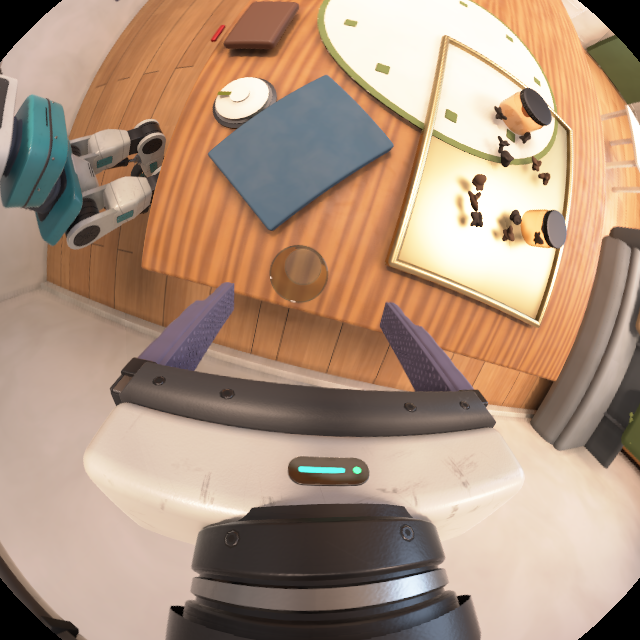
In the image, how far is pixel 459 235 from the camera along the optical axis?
0.391 meters

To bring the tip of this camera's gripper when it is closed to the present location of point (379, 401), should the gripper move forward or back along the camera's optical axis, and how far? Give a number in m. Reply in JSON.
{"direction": "back", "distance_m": 0.131}

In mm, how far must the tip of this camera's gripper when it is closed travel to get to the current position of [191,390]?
148

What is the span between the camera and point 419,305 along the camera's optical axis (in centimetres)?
44.2

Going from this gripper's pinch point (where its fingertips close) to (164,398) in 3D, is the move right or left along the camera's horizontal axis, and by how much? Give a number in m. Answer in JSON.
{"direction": "left", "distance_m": 0.037}

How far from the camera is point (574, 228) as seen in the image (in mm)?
378

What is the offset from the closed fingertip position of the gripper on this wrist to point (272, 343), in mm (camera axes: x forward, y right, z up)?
(1063, -239, -135)

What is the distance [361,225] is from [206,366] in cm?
102.4

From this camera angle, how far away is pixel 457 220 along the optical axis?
1.255ft

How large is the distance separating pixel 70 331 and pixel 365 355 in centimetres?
166.9

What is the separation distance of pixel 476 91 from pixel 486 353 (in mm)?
595

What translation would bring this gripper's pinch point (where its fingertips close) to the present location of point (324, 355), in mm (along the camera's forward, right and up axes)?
(1086, 32, -199)

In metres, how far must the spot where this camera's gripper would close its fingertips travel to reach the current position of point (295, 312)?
1.021

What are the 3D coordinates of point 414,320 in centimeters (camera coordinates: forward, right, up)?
(45.0, 18.1, -0.1)

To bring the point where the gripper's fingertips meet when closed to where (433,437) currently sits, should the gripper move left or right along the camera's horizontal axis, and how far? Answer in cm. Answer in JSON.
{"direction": "right", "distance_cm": 4.2}

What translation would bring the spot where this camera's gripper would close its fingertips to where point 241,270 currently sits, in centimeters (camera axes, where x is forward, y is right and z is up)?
(21.1, -13.1, 7.5)

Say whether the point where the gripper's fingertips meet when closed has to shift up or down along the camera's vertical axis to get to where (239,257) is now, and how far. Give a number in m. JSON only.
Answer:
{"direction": "up", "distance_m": 0.098}

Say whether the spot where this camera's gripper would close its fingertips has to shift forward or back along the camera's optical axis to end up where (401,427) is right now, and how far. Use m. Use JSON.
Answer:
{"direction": "back", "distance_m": 0.141}

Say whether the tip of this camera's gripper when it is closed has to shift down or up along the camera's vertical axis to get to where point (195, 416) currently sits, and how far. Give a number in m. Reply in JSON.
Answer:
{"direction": "down", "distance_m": 0.039}

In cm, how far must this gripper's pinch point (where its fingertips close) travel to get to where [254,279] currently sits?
24.9
